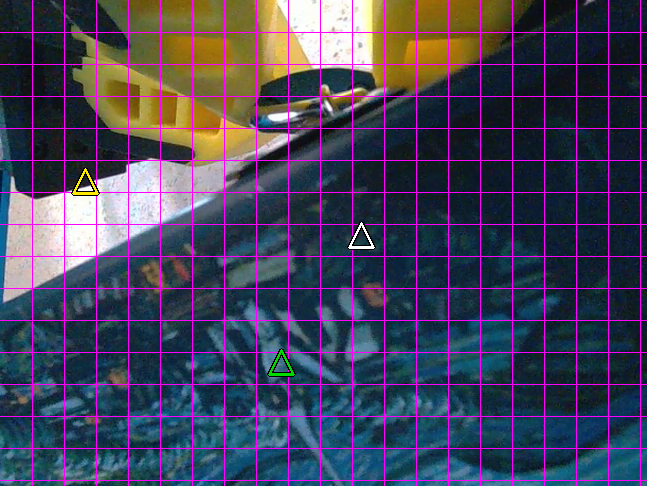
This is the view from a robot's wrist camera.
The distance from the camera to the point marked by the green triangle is seven centimetres.
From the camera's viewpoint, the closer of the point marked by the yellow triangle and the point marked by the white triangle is the point marked by the white triangle.
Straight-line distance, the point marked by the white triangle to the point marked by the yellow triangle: thirteen centimetres.
